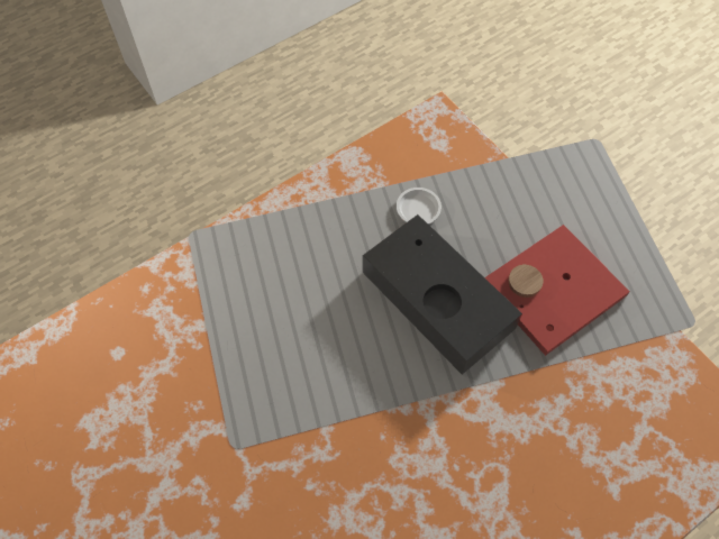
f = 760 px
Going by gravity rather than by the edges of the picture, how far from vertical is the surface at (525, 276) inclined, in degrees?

90

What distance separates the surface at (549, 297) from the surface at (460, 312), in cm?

12.2

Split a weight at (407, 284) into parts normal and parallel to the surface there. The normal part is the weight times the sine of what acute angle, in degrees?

90

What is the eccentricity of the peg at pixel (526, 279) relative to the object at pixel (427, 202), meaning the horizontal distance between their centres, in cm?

16.6

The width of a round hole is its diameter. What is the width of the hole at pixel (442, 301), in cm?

4.4

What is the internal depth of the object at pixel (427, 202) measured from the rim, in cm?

0.7

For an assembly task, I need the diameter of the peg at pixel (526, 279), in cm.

4.0

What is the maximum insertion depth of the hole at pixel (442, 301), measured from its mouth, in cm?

1.3

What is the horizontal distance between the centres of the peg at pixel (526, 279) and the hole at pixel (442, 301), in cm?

11.2

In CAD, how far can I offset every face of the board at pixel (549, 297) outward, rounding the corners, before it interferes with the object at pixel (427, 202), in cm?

10.0

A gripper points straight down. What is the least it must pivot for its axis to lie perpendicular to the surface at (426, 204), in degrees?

1

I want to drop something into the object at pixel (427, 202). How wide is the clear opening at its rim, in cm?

5.0

